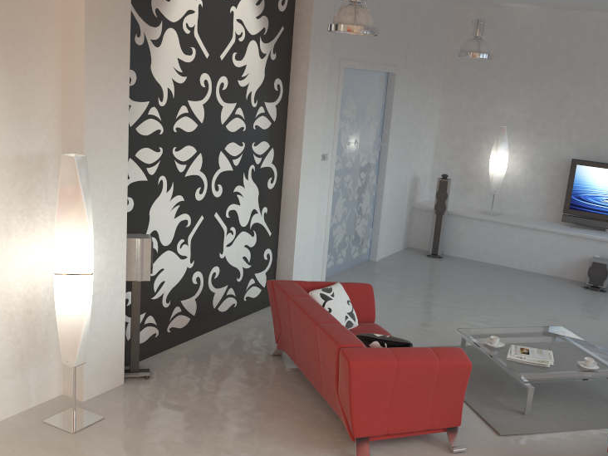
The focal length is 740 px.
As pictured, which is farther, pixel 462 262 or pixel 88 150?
pixel 462 262

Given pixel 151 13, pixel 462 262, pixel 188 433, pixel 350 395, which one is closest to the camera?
pixel 350 395

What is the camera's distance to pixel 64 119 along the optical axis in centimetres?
494

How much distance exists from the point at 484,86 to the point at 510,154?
1.04 metres

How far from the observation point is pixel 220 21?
6.19 m

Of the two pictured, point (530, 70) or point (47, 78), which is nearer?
point (47, 78)

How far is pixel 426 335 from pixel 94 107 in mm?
3849

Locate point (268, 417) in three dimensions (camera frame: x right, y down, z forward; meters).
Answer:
(-0.25, 1.35, 5.21)

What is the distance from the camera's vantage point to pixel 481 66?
10.6 metres

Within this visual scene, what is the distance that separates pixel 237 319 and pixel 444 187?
4.17 metres

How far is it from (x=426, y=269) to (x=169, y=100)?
4.92 meters

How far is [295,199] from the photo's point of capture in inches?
292

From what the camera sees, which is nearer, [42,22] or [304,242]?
[42,22]

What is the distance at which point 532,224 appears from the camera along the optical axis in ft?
32.5

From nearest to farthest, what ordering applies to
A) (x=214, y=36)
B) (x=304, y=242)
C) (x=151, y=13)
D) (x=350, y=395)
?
(x=350, y=395), (x=151, y=13), (x=214, y=36), (x=304, y=242)

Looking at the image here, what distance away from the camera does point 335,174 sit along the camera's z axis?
8650 millimetres

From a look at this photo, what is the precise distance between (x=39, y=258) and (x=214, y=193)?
189 centimetres

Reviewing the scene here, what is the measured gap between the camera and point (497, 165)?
1024cm

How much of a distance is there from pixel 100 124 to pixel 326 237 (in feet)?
12.8

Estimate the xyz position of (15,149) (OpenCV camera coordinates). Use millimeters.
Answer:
(-1775, -478, 4683)

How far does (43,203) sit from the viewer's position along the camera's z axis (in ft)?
16.2

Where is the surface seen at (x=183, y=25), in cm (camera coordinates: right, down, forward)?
(-92, -156, 582)

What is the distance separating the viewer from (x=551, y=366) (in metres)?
5.76
